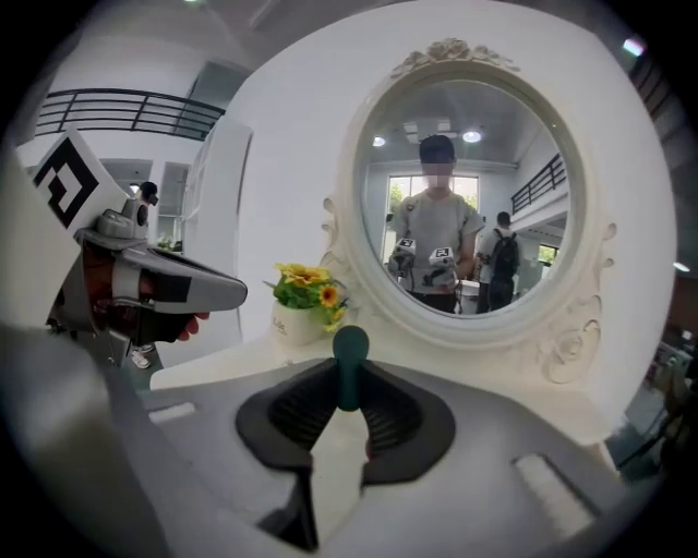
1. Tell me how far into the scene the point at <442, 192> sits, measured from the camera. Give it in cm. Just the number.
27.7
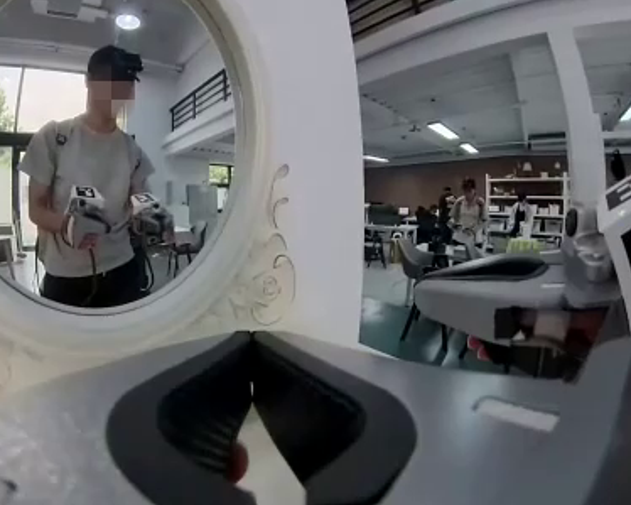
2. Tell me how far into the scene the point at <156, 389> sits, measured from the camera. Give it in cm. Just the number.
6.1
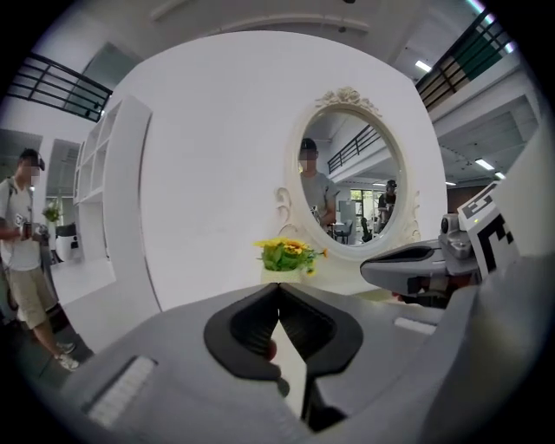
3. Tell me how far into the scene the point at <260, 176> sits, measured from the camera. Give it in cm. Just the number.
44.2
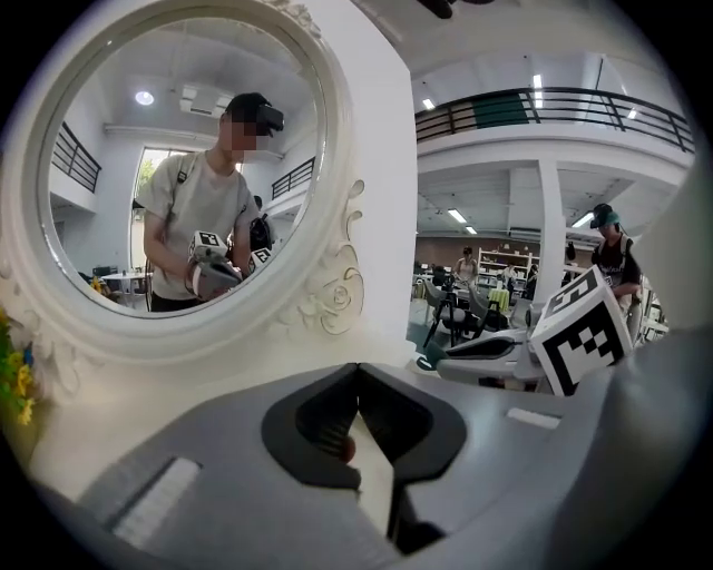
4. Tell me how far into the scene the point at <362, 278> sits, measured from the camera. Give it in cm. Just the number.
36.2
